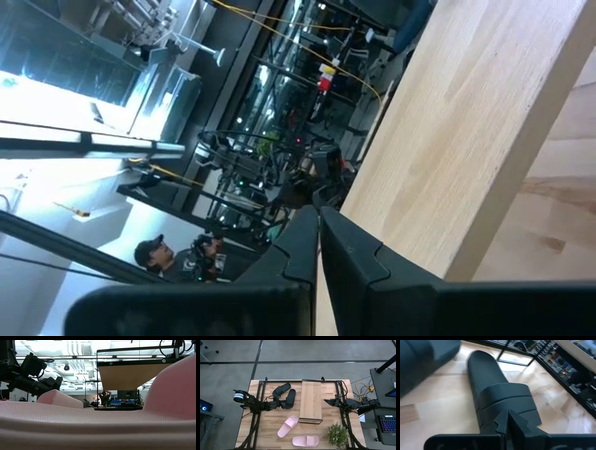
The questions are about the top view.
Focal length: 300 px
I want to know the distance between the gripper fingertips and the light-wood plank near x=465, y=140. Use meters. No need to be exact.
0.09 meters away.
